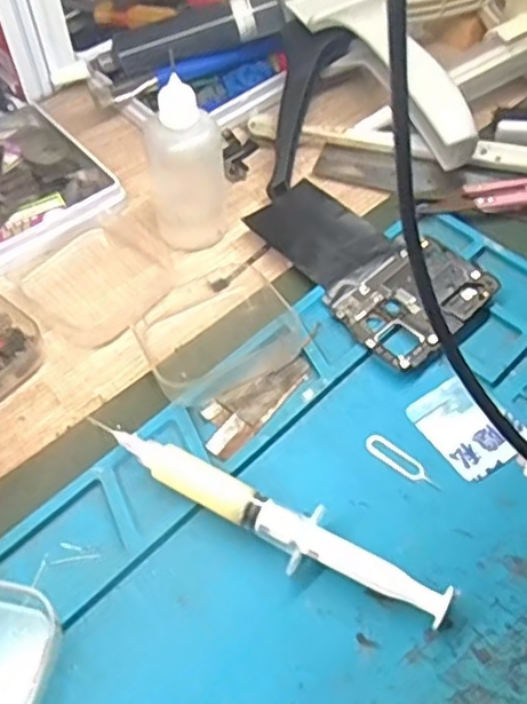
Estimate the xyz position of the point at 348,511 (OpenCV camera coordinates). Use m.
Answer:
(0.032, 0.059, 0.270)

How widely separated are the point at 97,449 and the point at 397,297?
0.14 meters

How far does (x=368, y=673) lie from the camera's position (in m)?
0.24

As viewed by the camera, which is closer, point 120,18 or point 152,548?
point 152,548

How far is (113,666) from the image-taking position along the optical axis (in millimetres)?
239

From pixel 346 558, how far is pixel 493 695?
0.204 feet

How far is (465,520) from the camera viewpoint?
0.875 feet

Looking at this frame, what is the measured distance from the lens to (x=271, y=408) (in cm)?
29.6

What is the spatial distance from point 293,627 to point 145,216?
216mm

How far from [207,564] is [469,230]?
20.1 cm

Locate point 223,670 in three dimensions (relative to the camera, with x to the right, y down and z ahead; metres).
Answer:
(-0.013, 0.104, 0.238)

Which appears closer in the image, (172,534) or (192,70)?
(172,534)

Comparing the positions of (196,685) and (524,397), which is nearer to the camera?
(196,685)

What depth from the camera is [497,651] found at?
0.784 feet

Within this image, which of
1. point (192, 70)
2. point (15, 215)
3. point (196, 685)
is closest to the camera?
point (196, 685)

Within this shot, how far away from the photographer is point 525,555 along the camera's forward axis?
25.9 cm

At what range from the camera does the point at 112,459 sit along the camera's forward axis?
0.28 metres

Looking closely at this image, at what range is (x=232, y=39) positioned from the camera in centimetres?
40.9

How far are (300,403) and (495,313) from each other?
0.325 feet

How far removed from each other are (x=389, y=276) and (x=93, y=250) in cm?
14.5

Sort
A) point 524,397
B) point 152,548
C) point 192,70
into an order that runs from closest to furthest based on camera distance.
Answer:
point 152,548 < point 524,397 < point 192,70

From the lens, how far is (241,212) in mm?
374

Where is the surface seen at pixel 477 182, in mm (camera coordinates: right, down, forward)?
(112, -88, 373)
